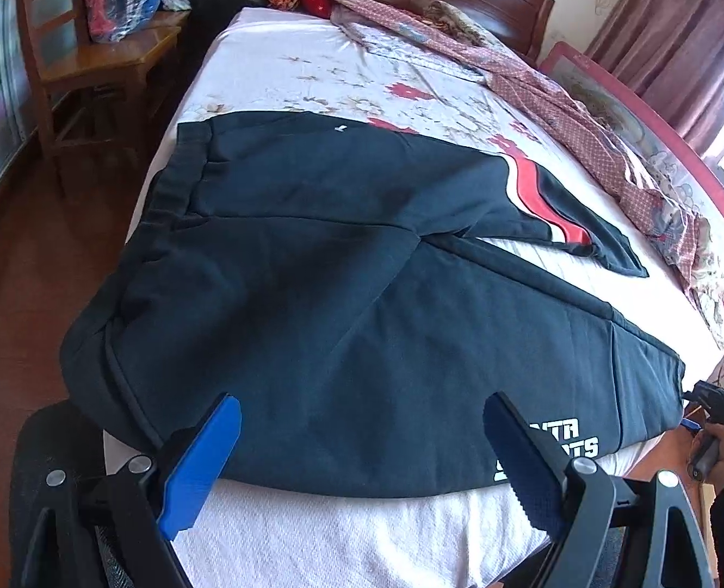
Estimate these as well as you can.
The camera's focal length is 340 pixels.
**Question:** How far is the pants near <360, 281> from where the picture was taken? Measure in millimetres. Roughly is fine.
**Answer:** 238mm.

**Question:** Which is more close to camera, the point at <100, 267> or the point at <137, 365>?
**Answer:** The point at <137, 365>.

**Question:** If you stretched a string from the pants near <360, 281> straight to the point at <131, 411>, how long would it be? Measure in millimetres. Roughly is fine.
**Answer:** 172mm.

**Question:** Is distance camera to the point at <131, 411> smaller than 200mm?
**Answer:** Yes.

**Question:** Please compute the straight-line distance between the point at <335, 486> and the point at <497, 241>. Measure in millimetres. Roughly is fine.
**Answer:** 320mm.

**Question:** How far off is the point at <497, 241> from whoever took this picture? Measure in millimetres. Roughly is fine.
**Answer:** 371mm.

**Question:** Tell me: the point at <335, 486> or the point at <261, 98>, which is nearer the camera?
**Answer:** The point at <335, 486>.

